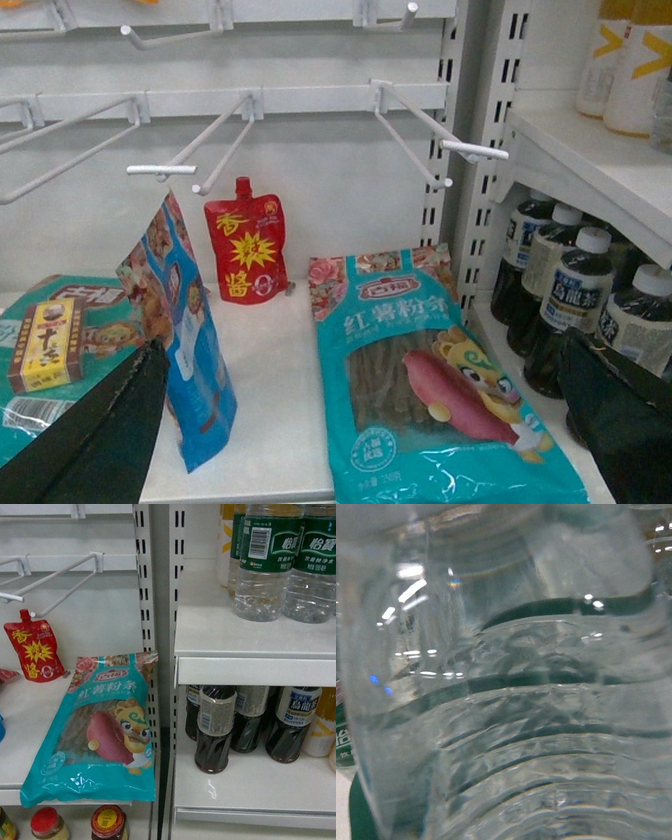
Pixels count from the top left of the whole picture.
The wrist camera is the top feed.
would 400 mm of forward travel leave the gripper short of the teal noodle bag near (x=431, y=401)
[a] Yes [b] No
b

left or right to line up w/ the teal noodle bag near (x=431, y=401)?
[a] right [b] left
a

